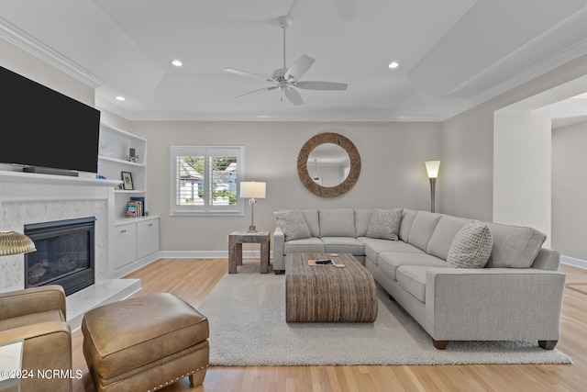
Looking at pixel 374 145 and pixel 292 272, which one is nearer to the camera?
pixel 292 272

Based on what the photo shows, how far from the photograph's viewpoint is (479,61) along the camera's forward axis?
3191 mm

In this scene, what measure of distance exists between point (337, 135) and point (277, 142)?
112cm

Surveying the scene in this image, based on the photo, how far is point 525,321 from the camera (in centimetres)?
216

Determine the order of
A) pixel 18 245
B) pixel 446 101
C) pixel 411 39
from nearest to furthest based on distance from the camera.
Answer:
1. pixel 18 245
2. pixel 411 39
3. pixel 446 101

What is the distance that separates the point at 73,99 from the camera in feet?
9.53

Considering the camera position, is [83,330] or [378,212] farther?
[378,212]

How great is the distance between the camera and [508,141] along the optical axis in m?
3.80

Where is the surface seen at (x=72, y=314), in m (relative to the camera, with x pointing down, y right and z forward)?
(1.05, -1.95, 2.55)

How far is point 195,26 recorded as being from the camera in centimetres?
280

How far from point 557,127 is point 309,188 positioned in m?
4.61

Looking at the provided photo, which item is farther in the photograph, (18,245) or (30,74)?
(30,74)

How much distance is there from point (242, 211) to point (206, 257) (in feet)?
3.48

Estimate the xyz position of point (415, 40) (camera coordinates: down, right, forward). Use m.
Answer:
(-1.64, 1.29, 3.04)

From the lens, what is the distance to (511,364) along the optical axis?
204 centimetres

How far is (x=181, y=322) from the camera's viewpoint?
5.69 ft

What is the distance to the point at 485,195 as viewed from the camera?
3.98 meters

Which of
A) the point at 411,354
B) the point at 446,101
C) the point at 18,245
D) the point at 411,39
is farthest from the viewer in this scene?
the point at 446,101

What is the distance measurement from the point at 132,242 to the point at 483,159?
207 inches

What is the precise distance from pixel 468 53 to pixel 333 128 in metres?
2.49

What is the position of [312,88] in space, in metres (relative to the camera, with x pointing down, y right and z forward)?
(-1.09, 0.19, 2.92)

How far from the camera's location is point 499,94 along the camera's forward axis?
3.75 metres

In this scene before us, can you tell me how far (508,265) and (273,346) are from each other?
2021 mm
